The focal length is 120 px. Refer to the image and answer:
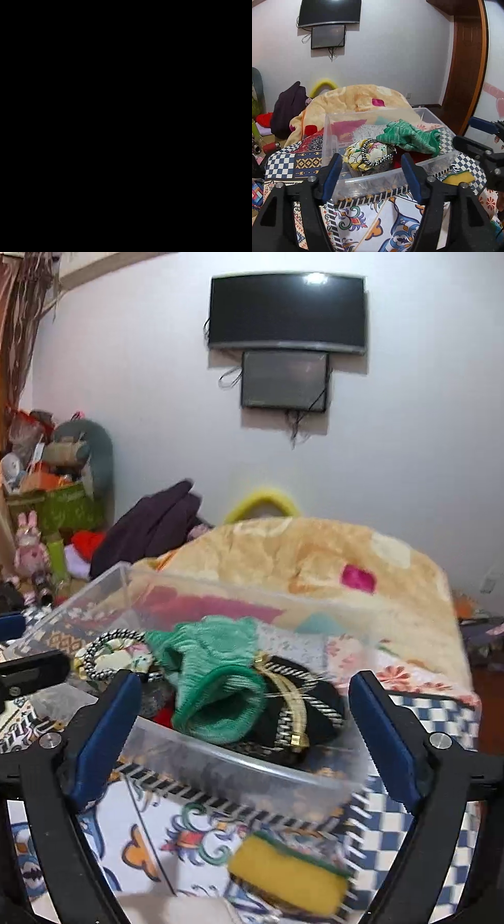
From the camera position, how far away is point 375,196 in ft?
0.591

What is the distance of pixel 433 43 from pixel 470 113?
4.313 feet

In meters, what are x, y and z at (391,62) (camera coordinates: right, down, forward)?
(0.191, -0.871, 1.475)

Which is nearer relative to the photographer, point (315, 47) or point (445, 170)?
point (445, 170)

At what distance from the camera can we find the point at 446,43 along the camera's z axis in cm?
154.9

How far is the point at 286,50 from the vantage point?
878 millimetres

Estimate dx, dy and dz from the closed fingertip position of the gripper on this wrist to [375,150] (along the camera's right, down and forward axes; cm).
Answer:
(0.3, 0.4, 5.2)

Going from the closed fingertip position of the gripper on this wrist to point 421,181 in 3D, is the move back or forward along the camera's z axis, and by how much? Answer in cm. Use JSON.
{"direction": "back", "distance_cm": 5.8}

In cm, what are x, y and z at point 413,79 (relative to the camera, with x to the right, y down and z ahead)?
(58.0, -74.1, 175.2)

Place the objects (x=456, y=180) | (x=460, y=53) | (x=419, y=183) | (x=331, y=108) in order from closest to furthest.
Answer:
1. (x=419, y=183)
2. (x=456, y=180)
3. (x=331, y=108)
4. (x=460, y=53)

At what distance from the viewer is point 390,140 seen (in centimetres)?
19.4

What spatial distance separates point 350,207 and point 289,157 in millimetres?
180

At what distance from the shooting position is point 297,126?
0.505m

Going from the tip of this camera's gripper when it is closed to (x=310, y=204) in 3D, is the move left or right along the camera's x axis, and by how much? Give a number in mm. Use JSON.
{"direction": "left", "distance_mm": 30}

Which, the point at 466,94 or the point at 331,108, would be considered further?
the point at 466,94

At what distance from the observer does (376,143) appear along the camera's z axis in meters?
0.197

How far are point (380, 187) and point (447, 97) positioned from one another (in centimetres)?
239.2

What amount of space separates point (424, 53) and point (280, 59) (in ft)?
6.733

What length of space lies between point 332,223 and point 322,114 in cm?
59.6

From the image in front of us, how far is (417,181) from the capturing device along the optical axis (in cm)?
7.4

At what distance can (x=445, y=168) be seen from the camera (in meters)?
0.225

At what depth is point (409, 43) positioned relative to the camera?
138.1 centimetres

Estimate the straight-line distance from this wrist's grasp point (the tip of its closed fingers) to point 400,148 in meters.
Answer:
0.081

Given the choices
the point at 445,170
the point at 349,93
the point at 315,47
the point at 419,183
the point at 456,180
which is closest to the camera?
the point at 419,183

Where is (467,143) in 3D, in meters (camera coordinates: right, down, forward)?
(0.099, 0.019, 0.103)

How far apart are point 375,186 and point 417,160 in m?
0.084

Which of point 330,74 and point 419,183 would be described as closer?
point 419,183
